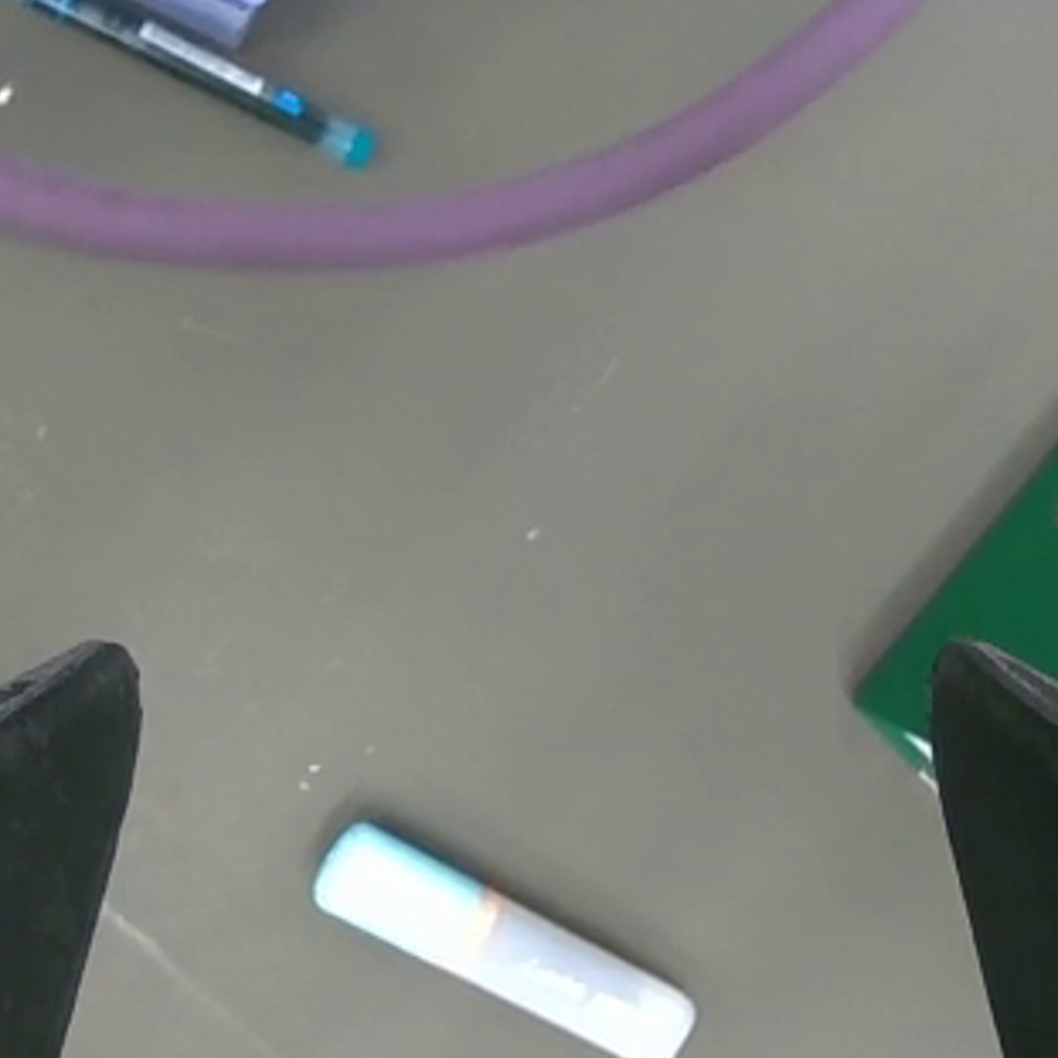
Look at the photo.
what depth is the light blue bar at
Give it in cm. Roughly is fine. -> Approx. 35 centimeters.
Does the light blue bar surpass 1 centimeter in width? Yes or no? -> Yes.
